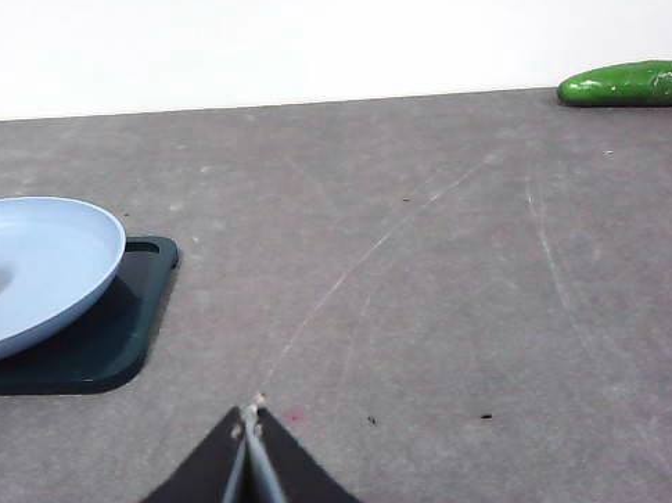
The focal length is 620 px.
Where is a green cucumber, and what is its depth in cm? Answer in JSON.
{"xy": [624, 83], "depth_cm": 63.5}
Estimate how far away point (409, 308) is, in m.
0.374
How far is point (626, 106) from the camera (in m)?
0.648
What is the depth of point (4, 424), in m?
0.314
